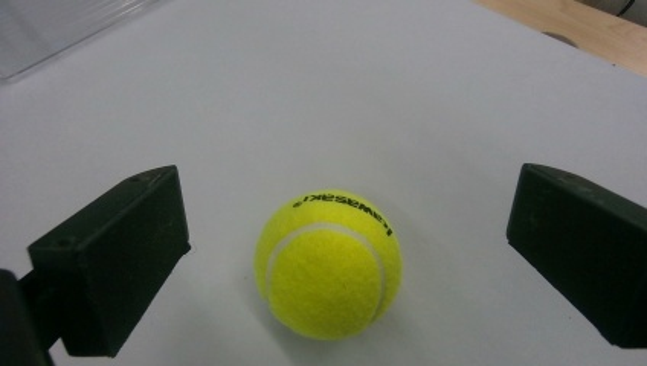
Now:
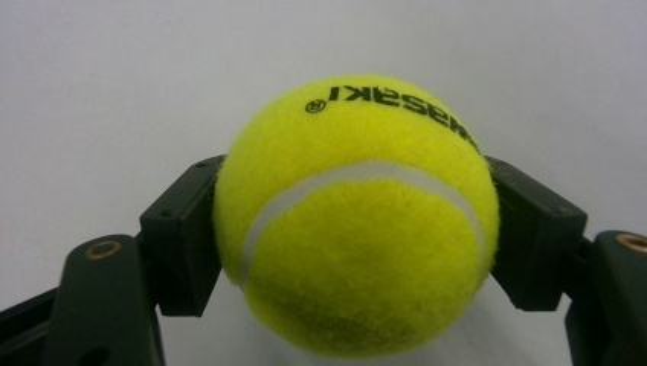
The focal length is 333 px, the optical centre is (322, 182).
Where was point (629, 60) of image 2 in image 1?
[502, 163]
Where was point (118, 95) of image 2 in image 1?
hidden
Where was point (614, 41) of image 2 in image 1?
[492, 153]
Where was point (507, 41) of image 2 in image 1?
[430, 153]
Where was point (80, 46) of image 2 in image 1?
[146, 157]
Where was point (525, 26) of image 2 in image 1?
[440, 145]
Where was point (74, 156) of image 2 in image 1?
hidden
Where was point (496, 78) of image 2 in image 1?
[426, 174]
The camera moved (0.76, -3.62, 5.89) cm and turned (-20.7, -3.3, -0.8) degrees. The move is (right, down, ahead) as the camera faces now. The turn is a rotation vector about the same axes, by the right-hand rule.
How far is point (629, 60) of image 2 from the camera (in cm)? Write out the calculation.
Same point in image 1: (502, 163)
Lens distortion: small
With the camera's turn undone = (502, 163) rotated by (20.7, 3.3, 0.8) degrees = (547, 34)
Disparity in x = 547 - 629 = -82 px
Pixels from centre = 547 - 322 = 225 px
Depth = (focal length * move right - pixels from centre * move ahead) / disparity = (333 * 0.76 - 225 * 5.89) / (-82) = (253.08 - 1325.25) / (-82) = -1072.17 / (-82) = 13.1 cm
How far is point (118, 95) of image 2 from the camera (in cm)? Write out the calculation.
Same point in image 1: hidden, so can't triangulate
Estimated depth ~ 15.4 cm
